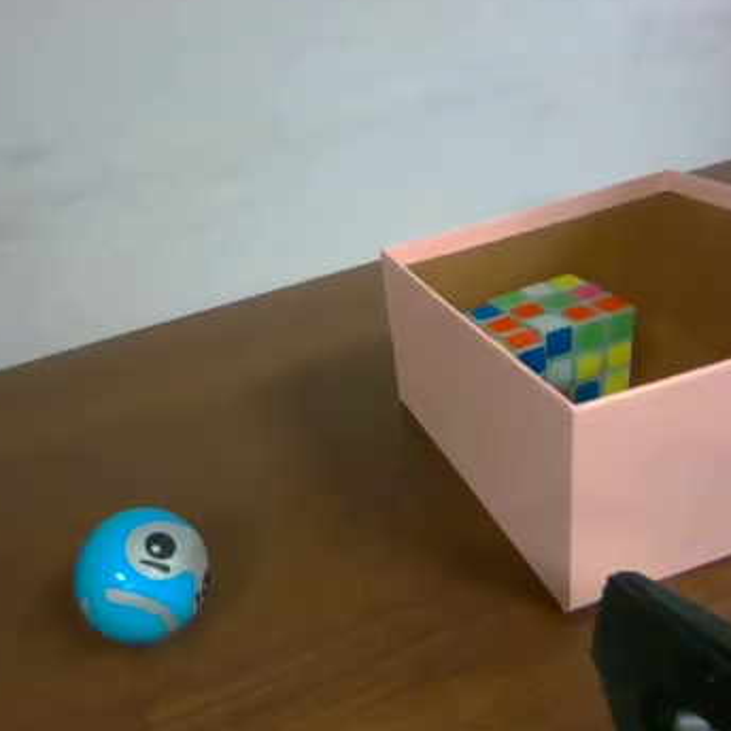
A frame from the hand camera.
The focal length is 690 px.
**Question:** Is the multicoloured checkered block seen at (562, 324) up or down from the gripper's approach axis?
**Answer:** Down.

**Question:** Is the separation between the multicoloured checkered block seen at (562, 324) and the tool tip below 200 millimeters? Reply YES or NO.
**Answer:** NO.

